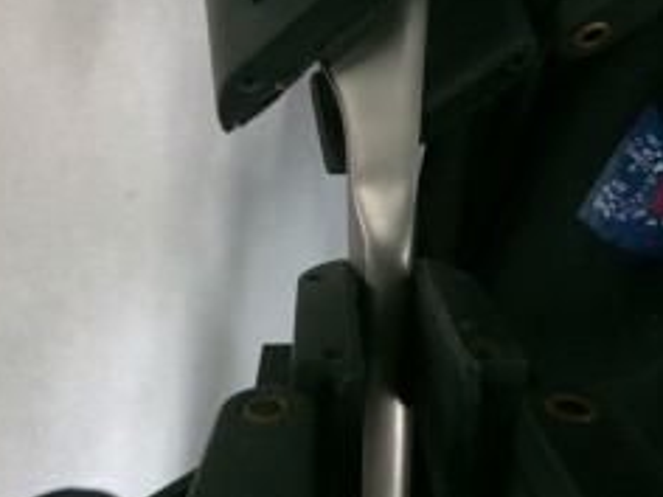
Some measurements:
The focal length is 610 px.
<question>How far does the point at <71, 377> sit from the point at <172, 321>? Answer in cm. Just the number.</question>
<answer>2.4</answer>
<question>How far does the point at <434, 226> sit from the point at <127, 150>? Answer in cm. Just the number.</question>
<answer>7.9</answer>
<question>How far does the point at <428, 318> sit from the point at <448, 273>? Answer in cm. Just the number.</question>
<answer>0.9</answer>
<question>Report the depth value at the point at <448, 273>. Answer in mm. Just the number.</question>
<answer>88</answer>
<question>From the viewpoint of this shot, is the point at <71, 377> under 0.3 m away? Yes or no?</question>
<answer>yes</answer>
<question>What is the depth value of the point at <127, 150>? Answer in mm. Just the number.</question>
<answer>132</answer>
